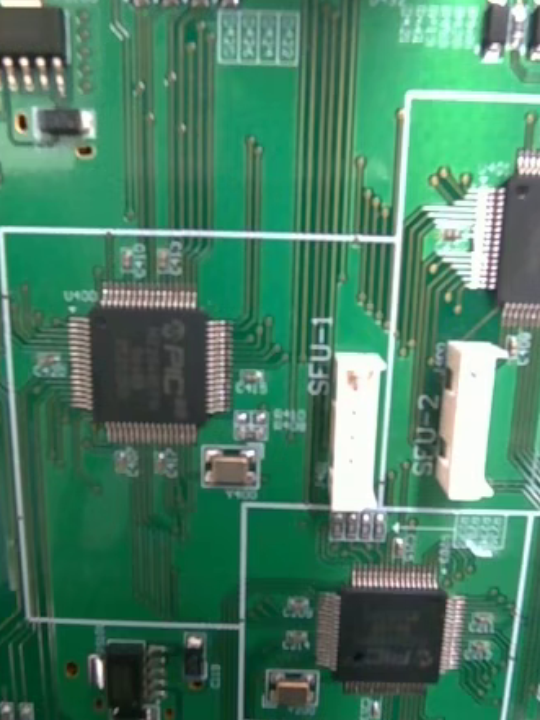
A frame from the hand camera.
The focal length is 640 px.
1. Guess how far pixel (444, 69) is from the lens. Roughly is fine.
51 mm
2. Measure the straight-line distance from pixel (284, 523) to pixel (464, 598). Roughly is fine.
19 mm
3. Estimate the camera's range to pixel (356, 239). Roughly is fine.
53 mm
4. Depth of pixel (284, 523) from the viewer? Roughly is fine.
58 mm
